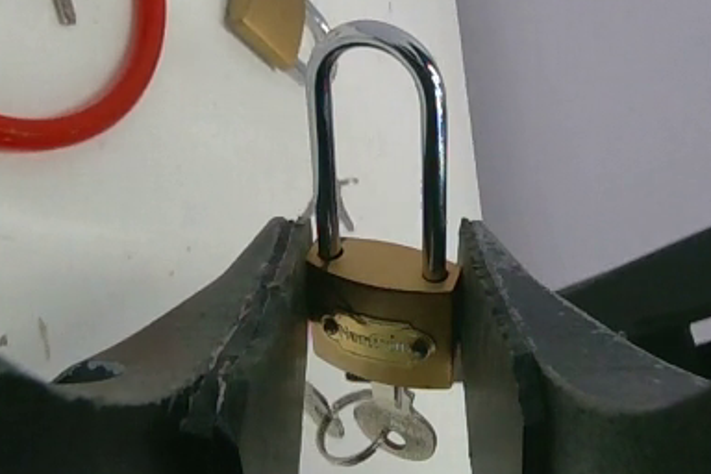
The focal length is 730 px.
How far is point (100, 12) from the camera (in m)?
0.321
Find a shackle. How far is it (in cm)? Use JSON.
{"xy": [363, 32], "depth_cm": 11.0}
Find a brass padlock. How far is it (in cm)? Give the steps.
Pixel: (380, 295)
Edge pixels: (315, 204), (445, 204)
Apparent size = 445 - 315 = 130 px
Physical size ≈ 2.3 cm
Depth = focal length × physical size / apparent size = 730 × 2.3 / 130 = 12.9 cm
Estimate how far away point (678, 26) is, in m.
0.705
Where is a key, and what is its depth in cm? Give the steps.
Pixel: (389, 415)
Edge pixels: (381, 448), (412, 406)
Apparent size = √((412 - 381)² + (448 - 406)²) = 52 px
Physical size ≈ 1.2 cm
Depth = focal length × physical size / apparent size = 730 × 1.2 / 52 = 16.8 cm
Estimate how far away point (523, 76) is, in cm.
76.5
